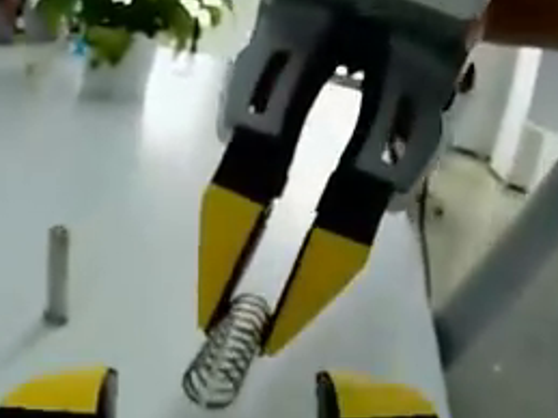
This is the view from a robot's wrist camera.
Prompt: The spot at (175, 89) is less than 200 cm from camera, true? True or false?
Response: True

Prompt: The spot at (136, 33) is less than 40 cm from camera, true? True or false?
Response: False

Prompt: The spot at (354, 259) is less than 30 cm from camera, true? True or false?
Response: True

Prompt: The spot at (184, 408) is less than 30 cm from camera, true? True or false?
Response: True

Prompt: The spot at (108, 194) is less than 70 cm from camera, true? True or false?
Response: True

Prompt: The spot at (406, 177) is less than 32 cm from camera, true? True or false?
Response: True

